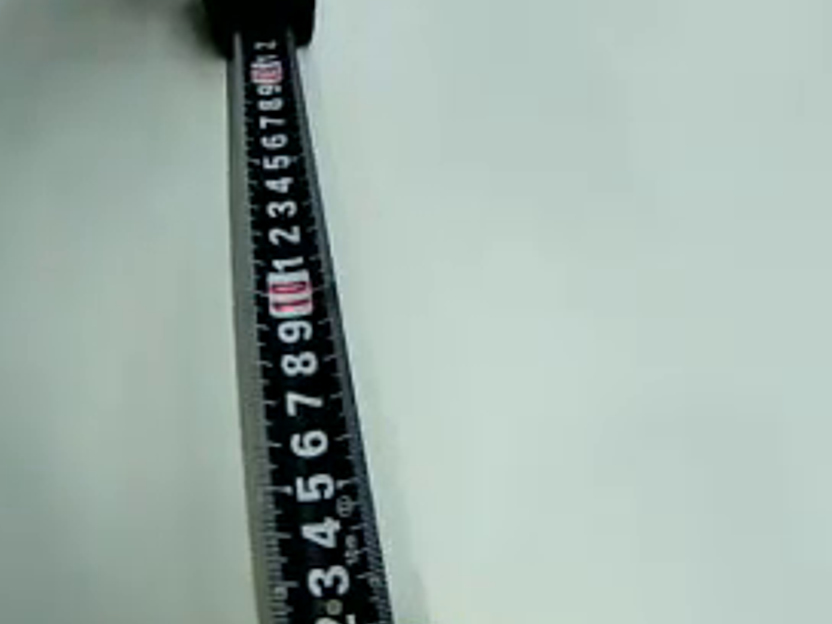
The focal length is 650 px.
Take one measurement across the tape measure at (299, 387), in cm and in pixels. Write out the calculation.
True span ~ 2.4 cm
Edges: (245, 397), (348, 379)
Apparent span = sqrt((348 - 245)**2 + (397 - 379)**2) = 105 px
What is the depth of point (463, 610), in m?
0.131
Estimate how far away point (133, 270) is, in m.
0.184
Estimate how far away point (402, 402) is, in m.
0.158
